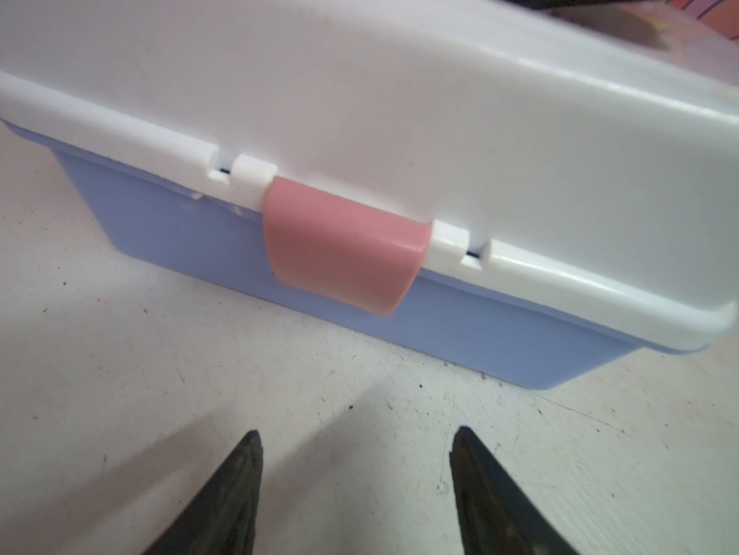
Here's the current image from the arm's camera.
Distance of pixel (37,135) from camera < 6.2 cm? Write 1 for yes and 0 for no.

0

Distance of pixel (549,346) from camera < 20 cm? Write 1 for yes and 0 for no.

1

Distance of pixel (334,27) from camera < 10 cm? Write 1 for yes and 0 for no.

1

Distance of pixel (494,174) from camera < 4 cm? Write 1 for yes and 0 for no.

0

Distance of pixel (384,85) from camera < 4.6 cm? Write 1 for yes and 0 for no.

0

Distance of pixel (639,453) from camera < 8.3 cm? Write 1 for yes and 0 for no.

0

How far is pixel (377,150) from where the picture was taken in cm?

7.9 cm

